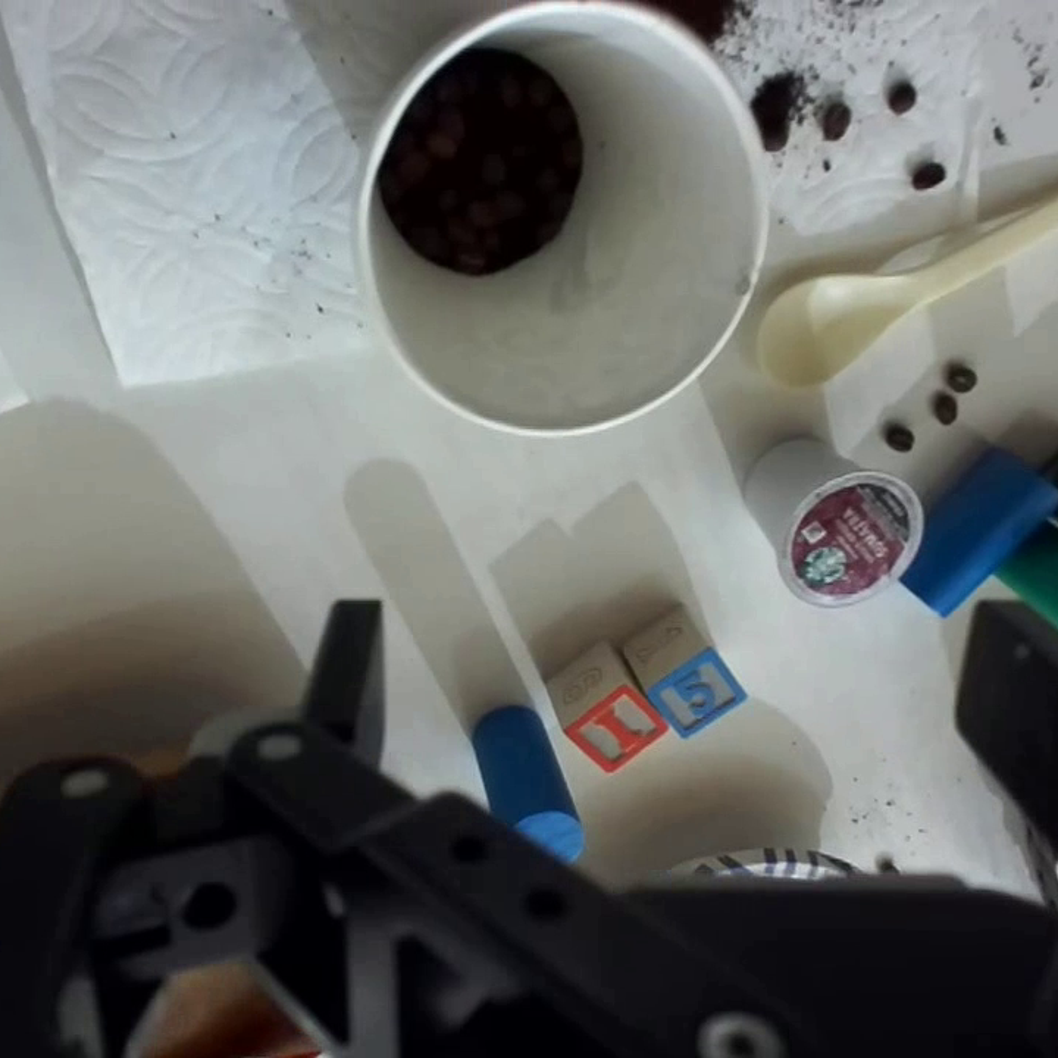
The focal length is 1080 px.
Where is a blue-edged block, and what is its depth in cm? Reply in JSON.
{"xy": [698, 692], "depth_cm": 38.9}
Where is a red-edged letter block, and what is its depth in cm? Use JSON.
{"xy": [614, 728], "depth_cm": 39.0}
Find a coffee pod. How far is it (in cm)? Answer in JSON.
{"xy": [850, 538], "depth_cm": 34.9}
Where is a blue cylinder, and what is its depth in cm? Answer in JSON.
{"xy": [525, 766], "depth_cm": 38.4}
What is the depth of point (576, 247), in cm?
30.9
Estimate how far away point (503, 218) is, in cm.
31.1
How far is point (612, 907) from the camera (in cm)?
8.4
